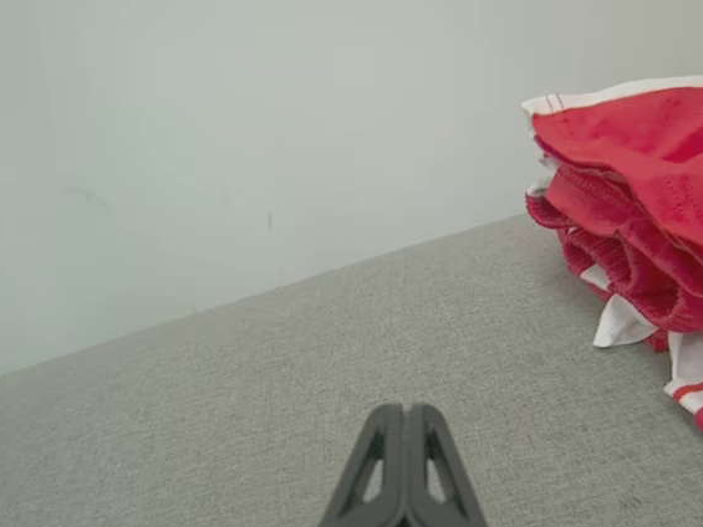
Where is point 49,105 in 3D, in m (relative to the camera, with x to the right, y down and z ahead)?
(-0.276, -0.143, 0.610)

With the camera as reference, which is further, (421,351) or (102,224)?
(102,224)

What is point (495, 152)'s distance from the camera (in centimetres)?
62.8

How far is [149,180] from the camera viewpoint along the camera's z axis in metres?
0.637

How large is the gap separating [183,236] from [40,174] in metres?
0.142

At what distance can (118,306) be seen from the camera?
0.689m

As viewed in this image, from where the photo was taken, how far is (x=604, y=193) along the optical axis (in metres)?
0.236

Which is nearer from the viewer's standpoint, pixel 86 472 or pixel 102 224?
pixel 86 472

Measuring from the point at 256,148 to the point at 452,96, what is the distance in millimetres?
195

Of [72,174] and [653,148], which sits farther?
[72,174]

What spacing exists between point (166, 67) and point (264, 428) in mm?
419

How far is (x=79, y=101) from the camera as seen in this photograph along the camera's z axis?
0.609m

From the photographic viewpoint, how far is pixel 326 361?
323 mm

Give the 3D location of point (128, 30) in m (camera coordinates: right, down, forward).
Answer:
(-0.194, -0.203, 0.586)

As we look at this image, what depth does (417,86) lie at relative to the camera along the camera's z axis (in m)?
0.603

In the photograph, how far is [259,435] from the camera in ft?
0.928

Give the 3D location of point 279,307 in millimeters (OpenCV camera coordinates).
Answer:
(-47, 30, 414)

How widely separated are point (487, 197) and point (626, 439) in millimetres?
454

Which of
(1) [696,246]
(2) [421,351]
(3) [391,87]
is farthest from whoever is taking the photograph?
(3) [391,87]

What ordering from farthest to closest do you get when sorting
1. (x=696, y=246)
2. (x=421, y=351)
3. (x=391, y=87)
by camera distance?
1. (x=391, y=87)
2. (x=421, y=351)
3. (x=696, y=246)

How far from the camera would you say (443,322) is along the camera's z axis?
1.043 ft

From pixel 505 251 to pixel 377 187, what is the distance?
0.946 feet

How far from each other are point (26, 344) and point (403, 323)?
54.3 cm
